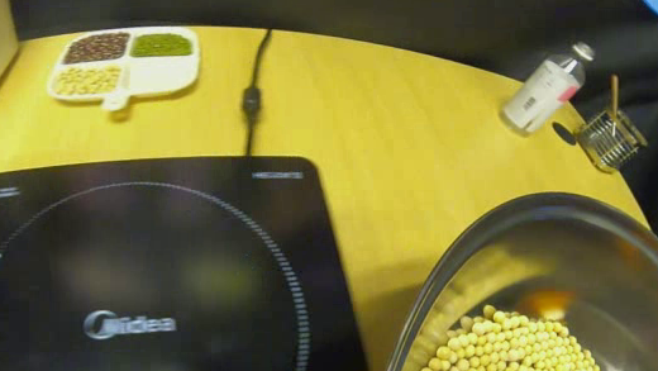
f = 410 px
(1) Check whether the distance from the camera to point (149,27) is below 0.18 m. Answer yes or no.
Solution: No
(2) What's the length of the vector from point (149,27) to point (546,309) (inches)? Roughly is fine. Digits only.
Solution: 20
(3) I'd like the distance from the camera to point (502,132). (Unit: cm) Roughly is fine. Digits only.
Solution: 54
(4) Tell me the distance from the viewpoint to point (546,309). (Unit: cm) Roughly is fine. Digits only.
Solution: 20
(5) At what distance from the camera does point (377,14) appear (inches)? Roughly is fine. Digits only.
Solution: 21
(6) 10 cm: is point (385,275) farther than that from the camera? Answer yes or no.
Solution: Yes
